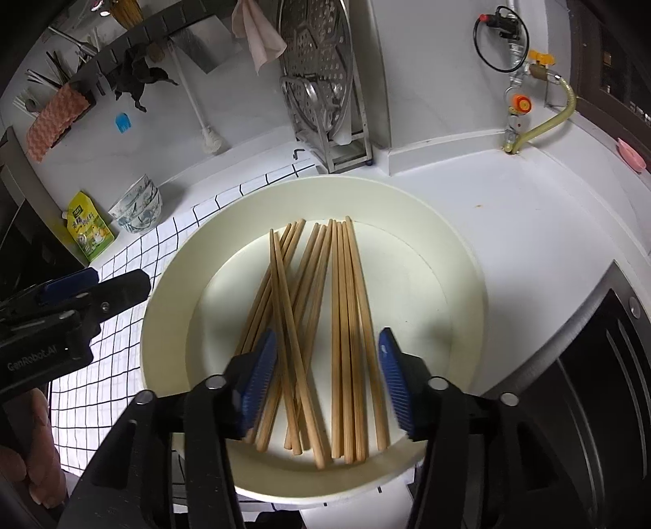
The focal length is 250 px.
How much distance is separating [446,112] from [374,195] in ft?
0.830

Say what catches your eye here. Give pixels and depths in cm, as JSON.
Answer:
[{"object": "chopsticks", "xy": [346, 326], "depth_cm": 20.9}, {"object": "round cream basin", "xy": [171, 285], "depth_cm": 22.7}]

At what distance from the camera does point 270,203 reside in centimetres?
27.5

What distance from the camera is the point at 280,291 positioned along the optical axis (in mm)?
241

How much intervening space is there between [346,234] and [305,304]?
8.9cm

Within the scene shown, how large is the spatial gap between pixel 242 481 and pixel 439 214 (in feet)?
0.806

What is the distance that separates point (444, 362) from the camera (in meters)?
0.175

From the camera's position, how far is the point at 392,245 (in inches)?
9.97

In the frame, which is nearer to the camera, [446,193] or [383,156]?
[446,193]

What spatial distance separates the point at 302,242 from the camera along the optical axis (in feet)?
0.916

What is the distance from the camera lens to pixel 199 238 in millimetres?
250

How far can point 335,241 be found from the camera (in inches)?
10.42

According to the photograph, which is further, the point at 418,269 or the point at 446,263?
the point at 418,269

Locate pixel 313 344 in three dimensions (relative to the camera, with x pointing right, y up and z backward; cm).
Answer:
(-1.2, -5.7, -20.9)

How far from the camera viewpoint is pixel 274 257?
267 millimetres

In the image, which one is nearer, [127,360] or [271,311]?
[271,311]

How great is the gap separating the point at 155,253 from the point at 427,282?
437mm

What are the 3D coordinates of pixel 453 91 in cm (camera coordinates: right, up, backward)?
(20.7, 30.2, -28.4)
